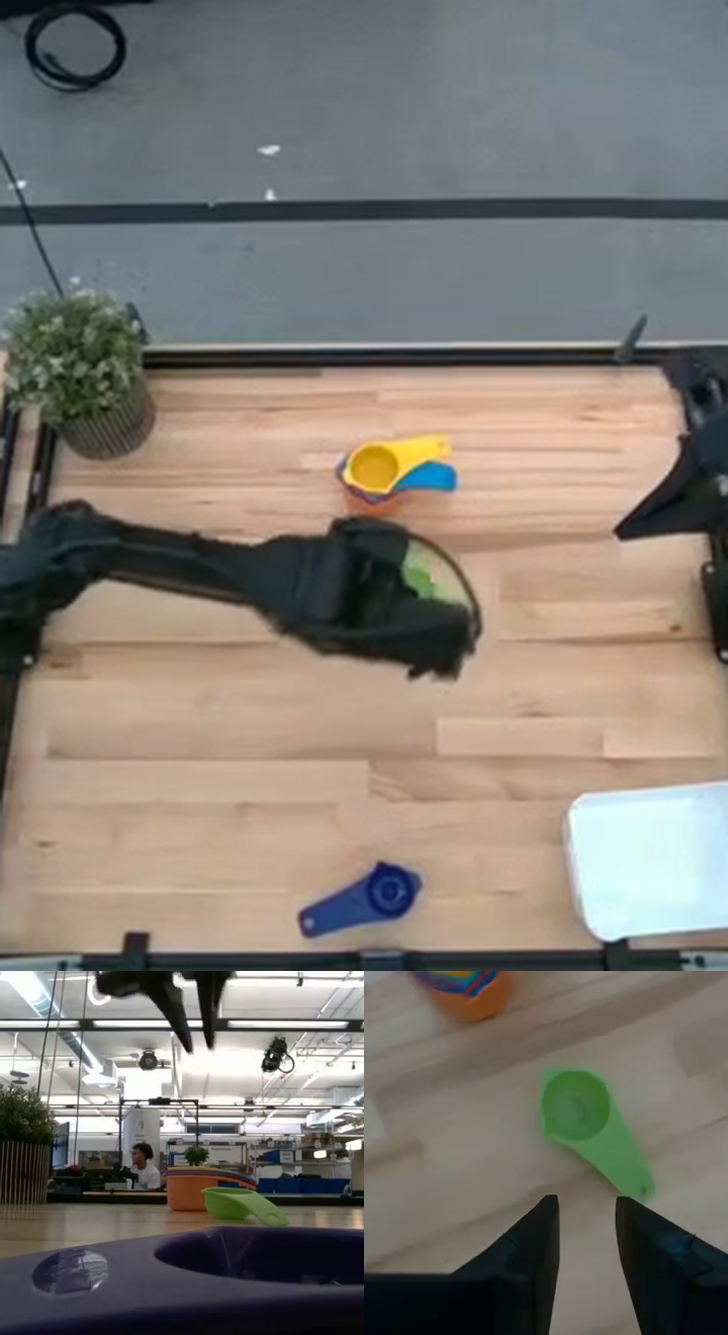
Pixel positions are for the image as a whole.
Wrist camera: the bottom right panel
The gap from the gripper tips to the green plastic measuring cup at [576, 1111] is around 16.8 cm.
